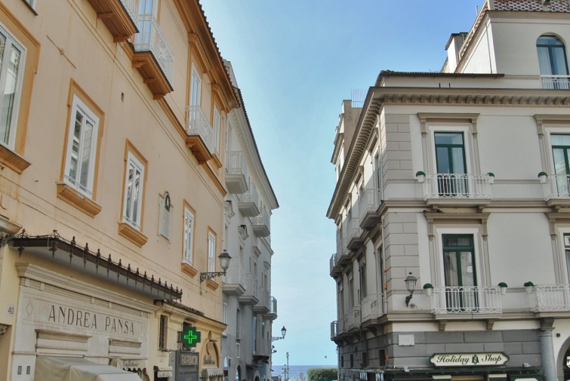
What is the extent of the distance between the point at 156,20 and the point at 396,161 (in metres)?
11.9

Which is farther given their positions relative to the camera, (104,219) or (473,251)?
(473,251)

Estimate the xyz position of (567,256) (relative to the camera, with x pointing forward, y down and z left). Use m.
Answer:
(22.23, 2.41, -10.37)

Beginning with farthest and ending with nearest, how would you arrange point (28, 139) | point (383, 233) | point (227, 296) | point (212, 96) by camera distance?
point (227, 296) → point (383, 233) → point (212, 96) → point (28, 139)

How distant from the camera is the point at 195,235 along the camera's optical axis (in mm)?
16909

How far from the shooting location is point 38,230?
791 cm

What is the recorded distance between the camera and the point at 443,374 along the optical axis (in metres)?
20.4

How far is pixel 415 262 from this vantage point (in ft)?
70.4

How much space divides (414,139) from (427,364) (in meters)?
8.06

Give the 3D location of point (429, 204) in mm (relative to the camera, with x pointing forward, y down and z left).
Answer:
(21724, 515, -5161)

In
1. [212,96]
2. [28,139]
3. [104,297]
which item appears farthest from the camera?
[212,96]

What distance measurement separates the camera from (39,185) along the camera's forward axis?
8035 millimetres

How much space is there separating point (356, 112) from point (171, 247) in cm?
2672

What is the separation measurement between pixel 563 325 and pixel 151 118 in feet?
53.8

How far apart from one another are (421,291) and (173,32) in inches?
486

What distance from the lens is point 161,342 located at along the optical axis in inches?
521

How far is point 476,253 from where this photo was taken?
2186 centimetres

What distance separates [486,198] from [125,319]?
14916 millimetres

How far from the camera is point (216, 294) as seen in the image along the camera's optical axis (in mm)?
19328

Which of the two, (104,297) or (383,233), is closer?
(104,297)

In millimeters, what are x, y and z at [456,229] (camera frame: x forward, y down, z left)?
(22003, 1426, -6217)

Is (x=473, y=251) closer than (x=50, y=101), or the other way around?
(x=50, y=101)

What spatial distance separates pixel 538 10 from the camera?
80.1 ft
